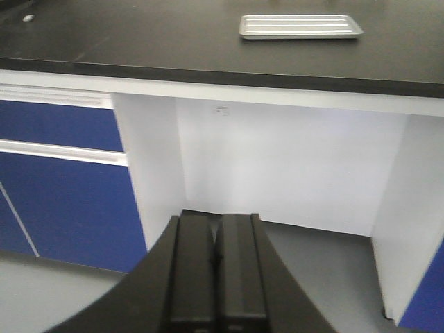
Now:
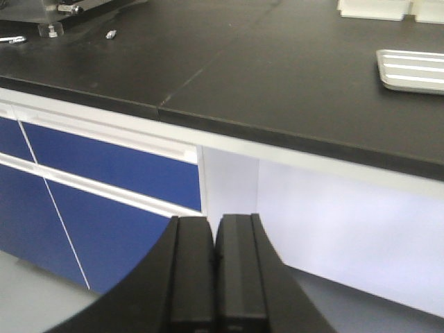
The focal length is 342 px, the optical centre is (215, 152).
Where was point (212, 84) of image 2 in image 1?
[116, 45]
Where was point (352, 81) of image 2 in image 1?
[221, 36]
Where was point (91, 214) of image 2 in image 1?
[28, 178]
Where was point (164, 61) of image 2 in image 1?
[76, 33]
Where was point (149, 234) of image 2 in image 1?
[83, 185]
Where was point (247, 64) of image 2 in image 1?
[145, 31]
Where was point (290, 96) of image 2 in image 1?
[175, 48]
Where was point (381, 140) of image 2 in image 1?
[231, 67]
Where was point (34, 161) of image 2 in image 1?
out of view
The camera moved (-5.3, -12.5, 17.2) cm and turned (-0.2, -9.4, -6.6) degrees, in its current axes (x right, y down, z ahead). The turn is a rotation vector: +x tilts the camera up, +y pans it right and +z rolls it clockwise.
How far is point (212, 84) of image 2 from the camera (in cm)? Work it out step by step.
Match in image 1: (116, 45)
Lens distortion: small
With the camera's turn undone = (116, 45) rotated by (0.2, 9.4, 6.6) degrees = (187, 40)
Parallax in y = 40 - 84 = -44 px
Pixels from centre = 40 - 152 = -112 px
Depth = (focal length * move down - pixels from centre * move ahead) / parallax = (342 * (-12.5) - (-112) * 17.2) / (-44) = (-4275 - (-1926.4)) / (-44) = -2348.6 / (-44) = 53.4 cm
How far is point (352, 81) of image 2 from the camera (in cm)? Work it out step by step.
Match in image 1: (221, 36)
Lens distortion: small
With the camera's turn undone = (221, 36) rotated by (0.2, 9.4, 6.6) degrees = (292, 37)
Parallax in x = 292 - 352 = -60 px
Pixels from centre = 292 - 215 = 77 px
Depth = (focal length * move right - pixels from centre * move ahead) / parallax = (342 * (-5.3) - 77 * 17.2) / (-60) = (-1812.6 - 1324.4) / (-60) = -3137 / (-60) = 52.3 cm
